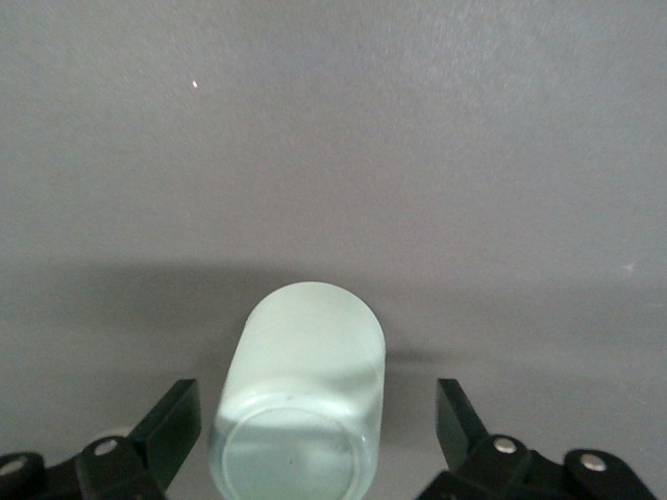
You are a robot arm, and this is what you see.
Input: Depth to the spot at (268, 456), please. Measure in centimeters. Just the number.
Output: 12.2
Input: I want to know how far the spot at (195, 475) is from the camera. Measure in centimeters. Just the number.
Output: 22.4
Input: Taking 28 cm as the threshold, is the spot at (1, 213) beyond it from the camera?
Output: Nope.
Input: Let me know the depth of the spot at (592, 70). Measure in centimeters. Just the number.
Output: 18.2
